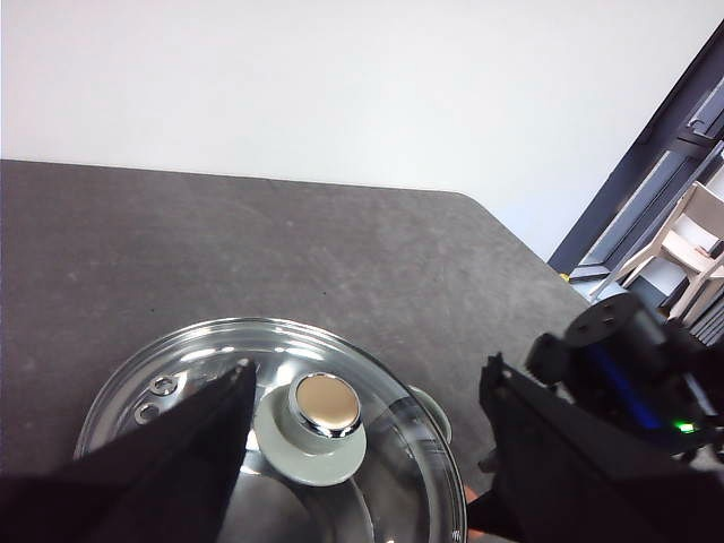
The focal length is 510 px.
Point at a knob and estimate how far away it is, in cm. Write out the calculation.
Location: (327, 404)
Edge pixels: (299, 375), (319, 486)
Apparent size = sqrt((319 - 299)^2 + (486 - 375)^2) = 113 px
True size: about 6.1 cm
Distance = focal length * true size / apparent size = 510 * 6.1 / 113 = 27.5 cm
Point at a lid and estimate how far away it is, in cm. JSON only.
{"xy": [191, 373], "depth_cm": 36.7}
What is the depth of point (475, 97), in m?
0.986
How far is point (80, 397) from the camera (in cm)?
43.8
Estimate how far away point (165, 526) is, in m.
0.086
